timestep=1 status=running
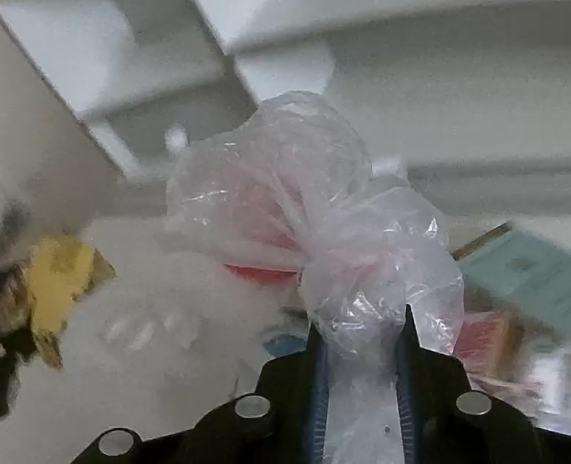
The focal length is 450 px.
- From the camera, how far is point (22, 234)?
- Approx. 60.3 inches.
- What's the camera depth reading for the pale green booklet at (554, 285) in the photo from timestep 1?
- Approx. 7.9 inches.
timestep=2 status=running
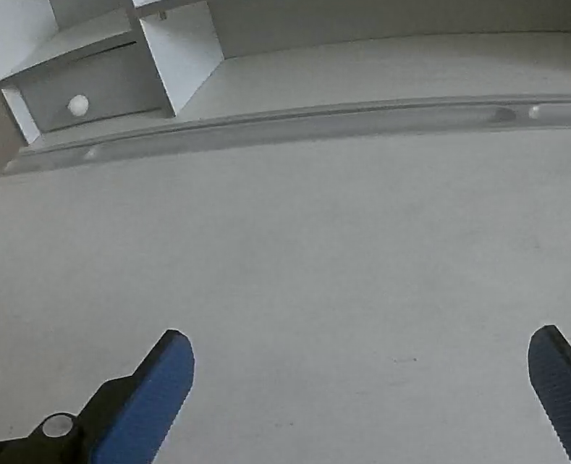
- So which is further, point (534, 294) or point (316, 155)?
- Point (316, 155).
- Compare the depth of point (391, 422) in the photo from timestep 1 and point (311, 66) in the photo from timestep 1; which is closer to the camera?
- Point (391, 422) in the photo from timestep 1.
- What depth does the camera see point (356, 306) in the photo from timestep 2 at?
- Approx. 8.9 inches.
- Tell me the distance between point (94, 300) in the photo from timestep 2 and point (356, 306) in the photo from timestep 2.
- Approx. 7.0 inches.
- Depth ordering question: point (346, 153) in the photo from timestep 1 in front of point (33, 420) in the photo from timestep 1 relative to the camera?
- Yes.
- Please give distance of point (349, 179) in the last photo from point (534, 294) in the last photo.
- Approx. 5.9 inches.
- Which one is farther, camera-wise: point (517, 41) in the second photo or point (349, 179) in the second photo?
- Point (517, 41) in the second photo.
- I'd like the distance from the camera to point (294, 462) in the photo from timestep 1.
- Approx. 2.7 inches.
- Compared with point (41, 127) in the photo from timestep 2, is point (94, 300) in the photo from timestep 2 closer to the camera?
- Yes.
